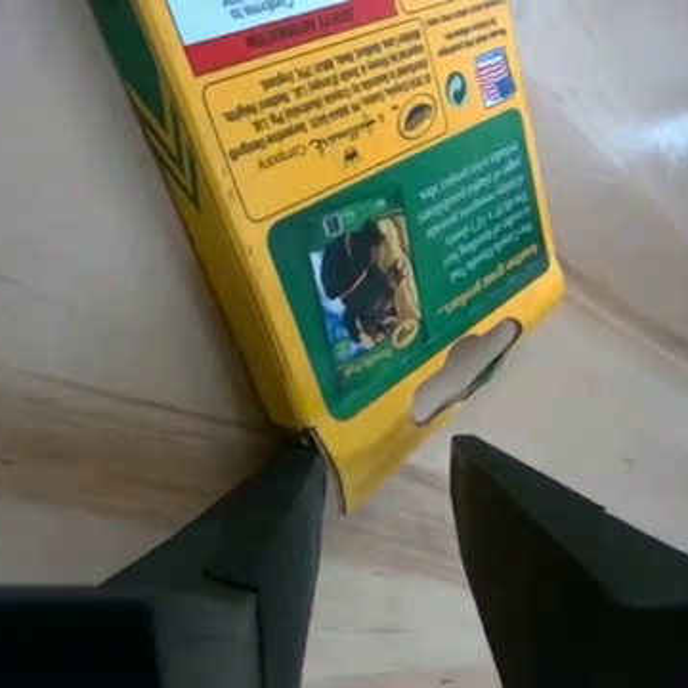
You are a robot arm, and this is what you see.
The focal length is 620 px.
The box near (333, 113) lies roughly 58 mm from the fingertips.
